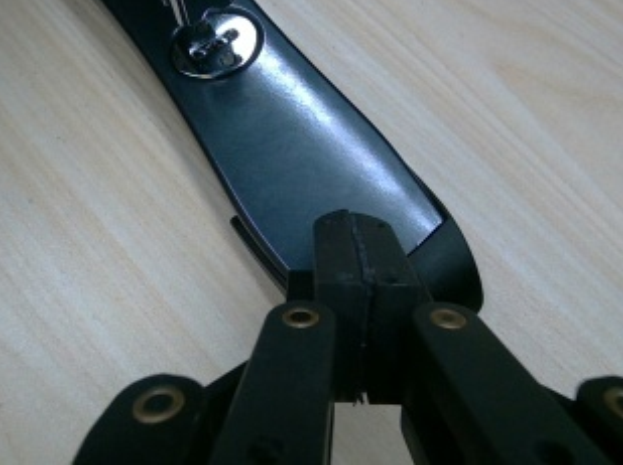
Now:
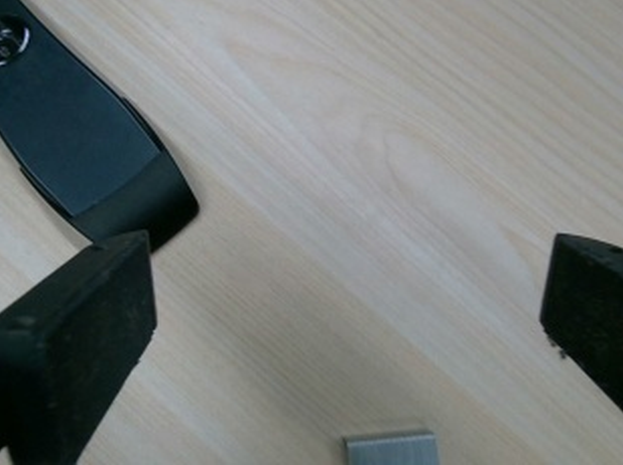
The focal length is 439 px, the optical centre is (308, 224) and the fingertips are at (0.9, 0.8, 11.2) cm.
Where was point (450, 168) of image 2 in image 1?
out of view
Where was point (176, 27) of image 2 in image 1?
[429, 39]
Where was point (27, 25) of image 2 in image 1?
[257, 26]
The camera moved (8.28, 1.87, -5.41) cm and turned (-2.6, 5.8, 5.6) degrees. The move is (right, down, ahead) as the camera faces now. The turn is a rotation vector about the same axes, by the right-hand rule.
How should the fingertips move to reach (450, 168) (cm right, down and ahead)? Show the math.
In image 1: out of view, so can't triangulate
Estimated depth ≈ 20.3 cm
Right of the camera = (x - centre x) * depth / focal length = (450 - 308) * 20.3 / 439 = 6.6 cm
Down from the camera = (y - centre y) * depth / focal length = (168 - 224) * 20.3 / 439 = -2.6 cm
Offset = (right, down, depth) - fingertips = (6.6, -2.6, 20.3) - (0.9, 0.8, 11.2) = (5.7, -3.4, 9.1) cm
Between the fingers? no
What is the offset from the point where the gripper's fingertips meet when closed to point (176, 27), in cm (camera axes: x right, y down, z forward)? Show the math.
In image 1: (429, 39)
Lens distortion: small
With the camera's turn undone = (429, 39) rotated by (2.6, -5.8, -5.6) degrees = (365, 10)
Shift in x = 365 - 176 = 189 px
Pixels from centre = 365 - 308 = 57 px
Depth = (focal length * move right - pixels from centre * move ahead) / shift = (439 * 8.28 - 57 * (-5.41)) / 189 = (3634.92 - (-308.37)) / 189 = 3943.29 / 189 = 20.9 cm
Right of the camera = (x - centre x) * depth / focal length = (176 - 308) * 20.9 / 439 = -6.3 cm
Down from the camera = (y - centre y) * depth / focal length = (27 - 224) * 20.9 / 439 = -9.4 cm
Offset = (right, down, depth) - fingertips = (-6.3, -9.4, 20.9) - (0.9, 0.8, 11.2) = (-7.2, -10.2, 9.7) cm
Between the fingers? no
